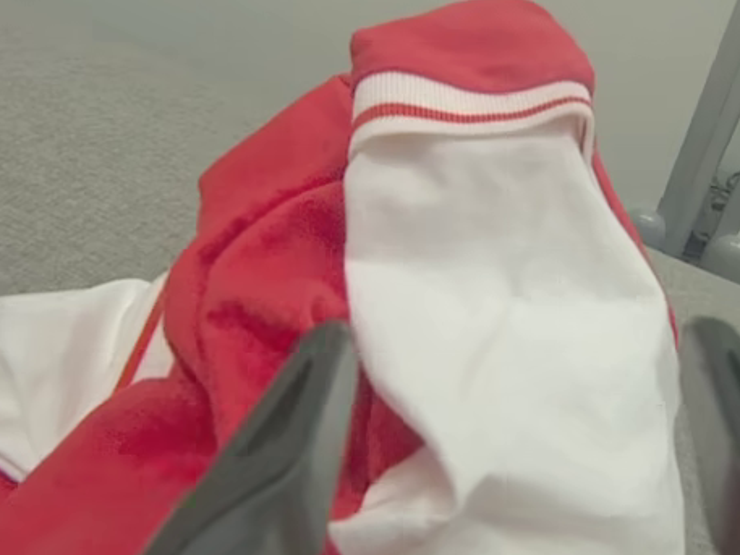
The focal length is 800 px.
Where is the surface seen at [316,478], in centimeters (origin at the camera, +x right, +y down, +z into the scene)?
(-0.6, 2.1, 8.6)

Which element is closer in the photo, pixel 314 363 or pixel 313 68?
pixel 314 363

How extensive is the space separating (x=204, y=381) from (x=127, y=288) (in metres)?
0.079

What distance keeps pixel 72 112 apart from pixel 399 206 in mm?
241

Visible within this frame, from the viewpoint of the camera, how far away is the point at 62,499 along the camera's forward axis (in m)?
0.156

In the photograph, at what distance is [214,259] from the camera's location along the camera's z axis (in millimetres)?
169

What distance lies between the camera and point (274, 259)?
0.541 feet

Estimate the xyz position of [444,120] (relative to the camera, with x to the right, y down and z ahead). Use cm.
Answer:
(1.5, -3.2, 16.1)

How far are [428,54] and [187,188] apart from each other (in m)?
0.165

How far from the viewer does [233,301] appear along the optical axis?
0.155 meters

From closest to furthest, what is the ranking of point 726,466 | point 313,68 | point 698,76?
point 726,466
point 698,76
point 313,68

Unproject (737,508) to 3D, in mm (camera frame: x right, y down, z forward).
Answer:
(37, 23, 75)

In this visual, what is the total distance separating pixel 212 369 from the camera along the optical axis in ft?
0.494

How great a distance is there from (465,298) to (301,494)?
0.079 metres

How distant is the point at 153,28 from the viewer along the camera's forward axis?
746 millimetres

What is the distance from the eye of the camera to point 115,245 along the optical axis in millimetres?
279

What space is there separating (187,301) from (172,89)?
0.880ft

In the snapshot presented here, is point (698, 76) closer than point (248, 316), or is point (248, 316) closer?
point (248, 316)

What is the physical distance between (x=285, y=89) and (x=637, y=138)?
308 millimetres

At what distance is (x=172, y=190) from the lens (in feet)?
1.032

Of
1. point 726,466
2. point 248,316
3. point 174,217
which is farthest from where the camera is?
point 174,217

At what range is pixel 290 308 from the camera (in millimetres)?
153

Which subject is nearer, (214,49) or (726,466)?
(726,466)
